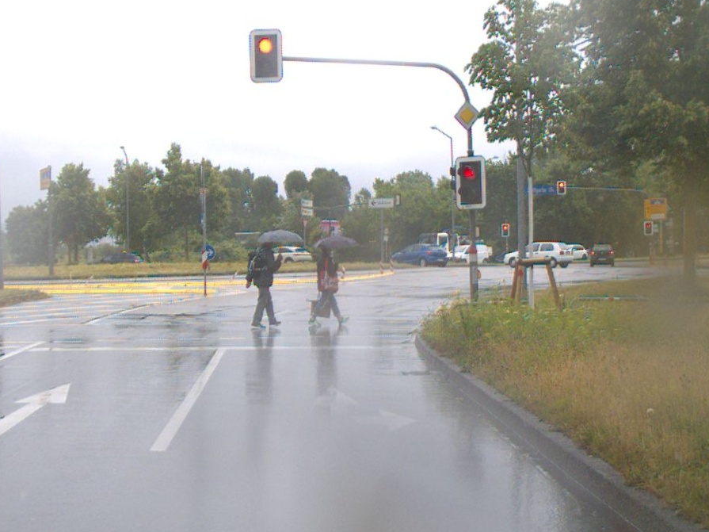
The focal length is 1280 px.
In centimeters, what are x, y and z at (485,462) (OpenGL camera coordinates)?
(255, -365, -2494)

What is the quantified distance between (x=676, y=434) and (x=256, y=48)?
17955 mm

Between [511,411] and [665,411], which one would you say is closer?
[665,411]

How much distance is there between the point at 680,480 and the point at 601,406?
10.0 feet

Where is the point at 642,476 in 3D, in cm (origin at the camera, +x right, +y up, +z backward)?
(178, -124, -793)

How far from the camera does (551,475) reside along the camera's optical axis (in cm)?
919

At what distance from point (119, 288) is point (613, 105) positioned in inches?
705

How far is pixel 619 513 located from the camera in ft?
25.9

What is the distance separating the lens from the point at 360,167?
205 feet

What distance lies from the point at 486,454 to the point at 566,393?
13.8 metres

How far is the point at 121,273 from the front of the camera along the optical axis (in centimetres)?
5303

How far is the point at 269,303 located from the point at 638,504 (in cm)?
1743

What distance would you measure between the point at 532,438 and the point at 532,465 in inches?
37.4

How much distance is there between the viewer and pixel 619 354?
45.4ft

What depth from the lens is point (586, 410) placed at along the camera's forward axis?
10.2 m

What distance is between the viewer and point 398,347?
206 feet

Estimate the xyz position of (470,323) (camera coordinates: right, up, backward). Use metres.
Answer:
(1.53, -0.73, -16.94)

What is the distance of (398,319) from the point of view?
206ft

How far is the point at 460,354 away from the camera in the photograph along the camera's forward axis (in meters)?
16.4

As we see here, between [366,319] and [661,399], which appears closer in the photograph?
[661,399]

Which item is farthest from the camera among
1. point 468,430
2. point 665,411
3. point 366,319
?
point 366,319

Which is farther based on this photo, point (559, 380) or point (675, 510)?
point (559, 380)

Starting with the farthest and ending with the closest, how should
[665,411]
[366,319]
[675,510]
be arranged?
[366,319] → [665,411] → [675,510]
